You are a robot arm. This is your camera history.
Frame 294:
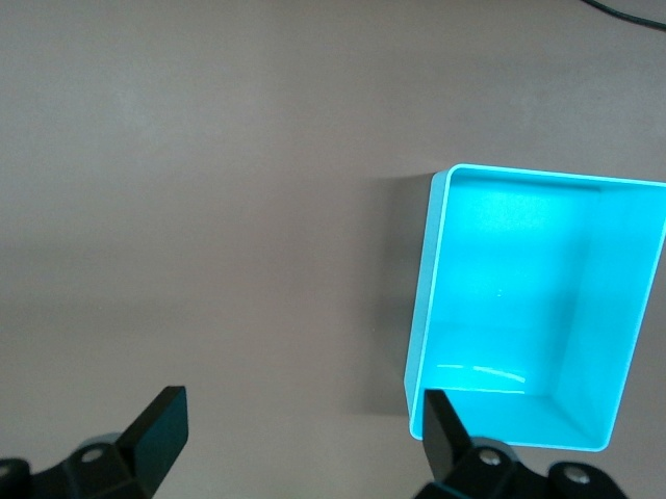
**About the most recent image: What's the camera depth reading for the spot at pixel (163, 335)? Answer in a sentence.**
The spot at pixel (163, 335) has a depth from the camera of 55.3 centimeters.

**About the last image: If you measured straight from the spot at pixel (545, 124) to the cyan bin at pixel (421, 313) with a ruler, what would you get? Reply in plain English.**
Straight-line distance, the spot at pixel (545, 124) to the cyan bin at pixel (421, 313): 28.4 centimeters.

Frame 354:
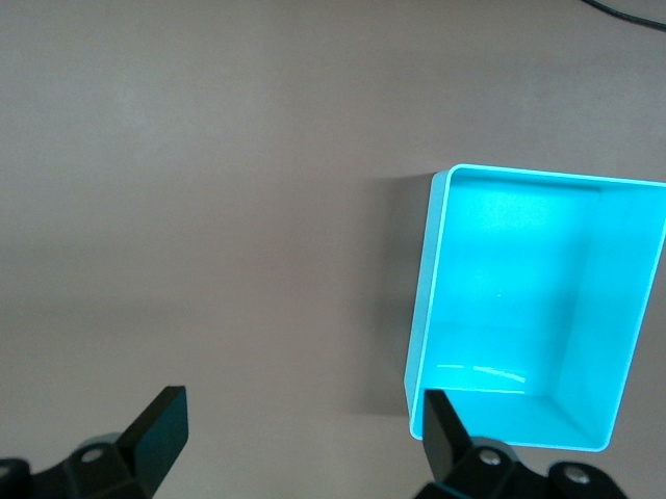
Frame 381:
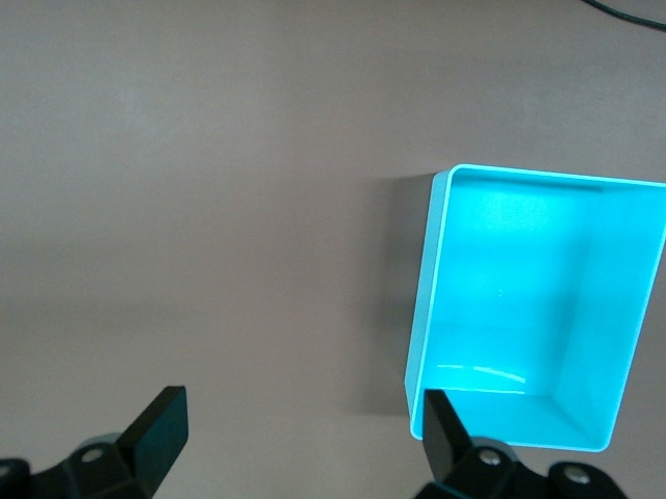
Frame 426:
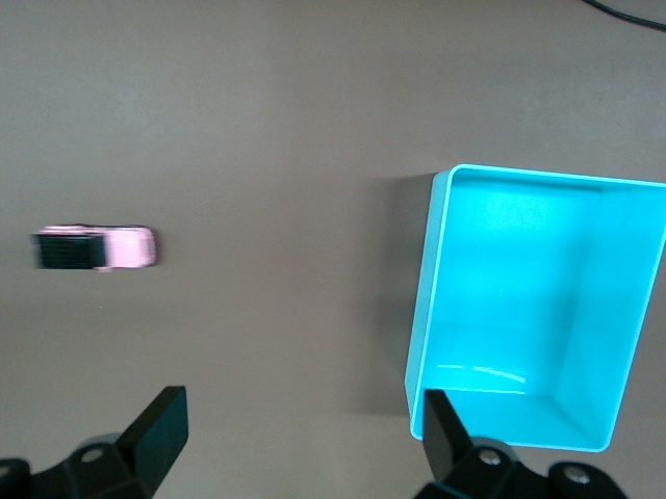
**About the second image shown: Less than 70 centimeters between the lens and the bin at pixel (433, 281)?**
yes

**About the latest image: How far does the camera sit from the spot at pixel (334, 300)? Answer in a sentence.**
From the look of it, the spot at pixel (334, 300) is 54.4 centimeters from the camera.

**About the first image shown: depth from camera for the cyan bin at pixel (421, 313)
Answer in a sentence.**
Relative to the camera, the cyan bin at pixel (421, 313) sits at a depth of 47.2 centimeters.

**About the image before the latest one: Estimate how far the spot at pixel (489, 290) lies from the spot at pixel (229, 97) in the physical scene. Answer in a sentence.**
The estimated distance from the spot at pixel (489, 290) to the spot at pixel (229, 97) is 41.8 centimeters.

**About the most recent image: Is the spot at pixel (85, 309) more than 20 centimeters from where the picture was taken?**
yes

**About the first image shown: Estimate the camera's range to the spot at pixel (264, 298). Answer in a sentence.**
From the look of it, the spot at pixel (264, 298) is 54.3 centimeters from the camera.

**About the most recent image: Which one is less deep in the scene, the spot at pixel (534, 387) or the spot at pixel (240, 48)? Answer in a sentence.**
Looking at the spot at pixel (534, 387) and the spot at pixel (240, 48), what sits nearer the lens is the spot at pixel (240, 48).

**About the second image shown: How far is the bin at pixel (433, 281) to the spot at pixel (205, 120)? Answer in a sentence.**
Between the bin at pixel (433, 281) and the spot at pixel (205, 120), the distance is 33.4 centimeters.

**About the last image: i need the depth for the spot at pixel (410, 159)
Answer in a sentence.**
Looking through the camera, the spot at pixel (410, 159) is about 50.7 centimeters away.

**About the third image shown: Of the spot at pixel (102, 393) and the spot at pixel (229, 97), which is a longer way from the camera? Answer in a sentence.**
Between the spot at pixel (102, 393) and the spot at pixel (229, 97), the more distant from the lens is the spot at pixel (102, 393).

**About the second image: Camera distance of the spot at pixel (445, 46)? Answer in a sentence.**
Along the camera's viewing axis, the spot at pixel (445, 46) is 48.0 centimeters out.

